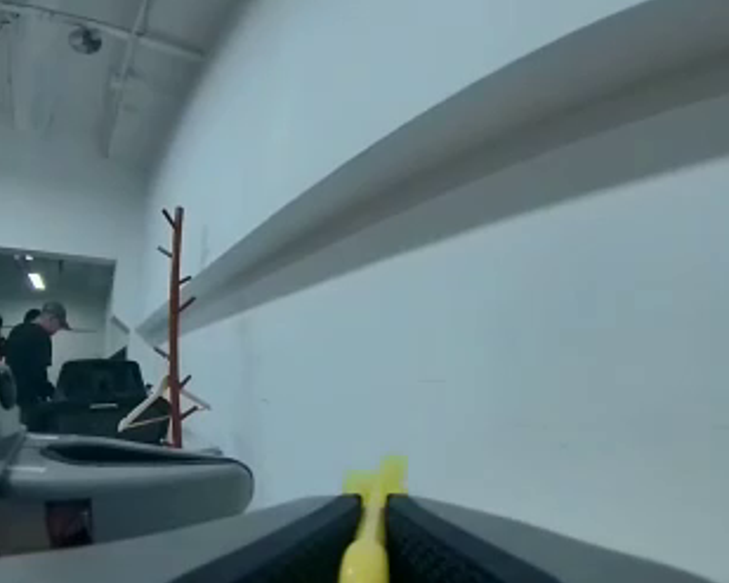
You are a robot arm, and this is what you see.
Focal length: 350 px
Prompt: If I'm looking through this camera, how far away is point (100,381) (cm)? Round it. Just the number.
Response: 106

Prompt: If I'm looking through this camera, how far away is point (583,470) (cm)? Round it. Just the number.
Response: 44

Prompt: If I'm looking through this camera, how far away is point (307,83) (cm)? Round it. Just the number.
Response: 85

Prompt: If I'm looking through this camera, how far away is point (222,324) (cm)? Round it. Just the number.
Response: 150

Prompt: If I'm looking through this camera, how far away is point (109,128) (cm)? Round it. Just the number.
Response: 265

